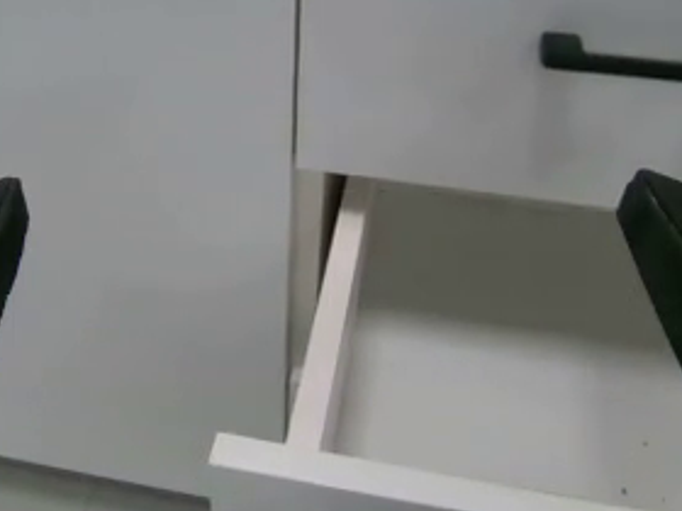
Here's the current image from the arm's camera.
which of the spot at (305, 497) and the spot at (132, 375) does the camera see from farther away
That's the spot at (132, 375).
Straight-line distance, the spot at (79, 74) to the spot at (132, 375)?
It's about 0.284 metres.
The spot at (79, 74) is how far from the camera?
That's 0.488 metres.
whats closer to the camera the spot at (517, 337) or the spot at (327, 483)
The nearer one is the spot at (327, 483).
